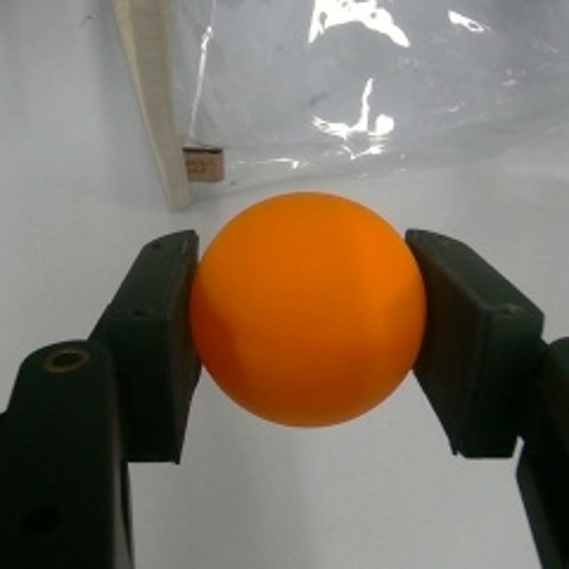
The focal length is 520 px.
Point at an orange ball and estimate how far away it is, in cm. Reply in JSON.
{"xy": [309, 295], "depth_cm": 8.9}
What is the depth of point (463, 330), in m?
0.08
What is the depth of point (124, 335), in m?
0.08
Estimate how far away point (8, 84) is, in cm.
28.7
